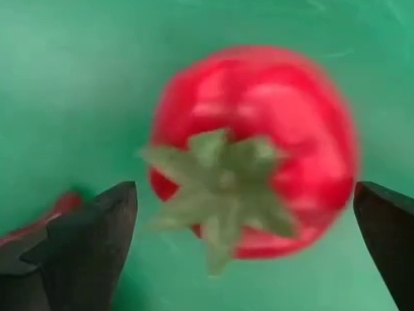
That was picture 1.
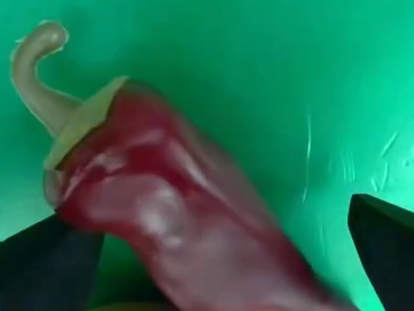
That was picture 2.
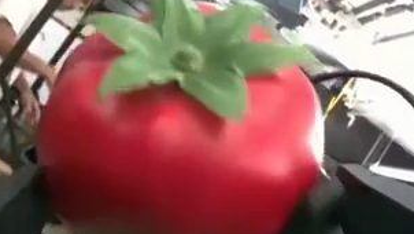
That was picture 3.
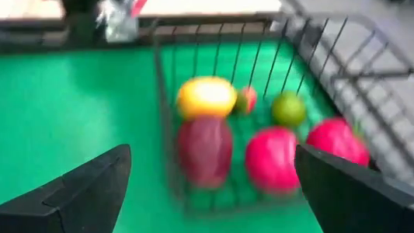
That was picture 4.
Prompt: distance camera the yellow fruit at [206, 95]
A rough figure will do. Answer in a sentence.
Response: The z-distance from the camera to the yellow fruit at [206, 95] is 0.32 meters.

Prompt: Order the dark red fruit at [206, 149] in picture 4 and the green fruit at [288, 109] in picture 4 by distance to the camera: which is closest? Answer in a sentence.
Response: Between the green fruit at [288, 109] in picture 4 and the dark red fruit at [206, 149] in picture 4, the nearer to the camera turns out to be the dark red fruit.

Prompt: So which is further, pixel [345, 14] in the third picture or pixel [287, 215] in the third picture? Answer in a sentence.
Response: Between pixel [287, 215] in the third picture and pixel [345, 14] in the third picture, the one that lies farther from the camera is pixel [345, 14] in the third picture.

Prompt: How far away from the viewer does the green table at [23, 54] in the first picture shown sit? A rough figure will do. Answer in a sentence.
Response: As far as I can tell, the green table at [23, 54] in the first picture shown is 0.15 meters from the camera.

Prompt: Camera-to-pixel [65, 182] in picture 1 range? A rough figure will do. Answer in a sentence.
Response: Pixel [65, 182] in picture 1 is at a depth of 0.16 meters.

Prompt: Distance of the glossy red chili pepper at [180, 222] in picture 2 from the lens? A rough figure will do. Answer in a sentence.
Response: The distance between the lens and the glossy red chili pepper at [180, 222] in picture 2 is 0.08 meters.

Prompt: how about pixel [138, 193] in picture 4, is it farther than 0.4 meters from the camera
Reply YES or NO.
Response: NO

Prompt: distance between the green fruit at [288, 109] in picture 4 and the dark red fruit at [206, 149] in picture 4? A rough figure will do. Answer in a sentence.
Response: The Euclidean distance from the green fruit at [288, 109] in picture 4 to the dark red fruit at [206, 149] in picture 4 measures 0.14 meters.

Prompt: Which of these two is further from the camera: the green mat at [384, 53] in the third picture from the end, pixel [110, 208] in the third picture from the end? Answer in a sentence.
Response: Between the green mat at [384, 53] in the third picture from the end and pixel [110, 208] in the third picture from the end, the more distant from the lens is the green mat at [384, 53] in the third picture from the end.

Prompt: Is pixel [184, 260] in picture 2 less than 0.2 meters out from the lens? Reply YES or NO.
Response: YES

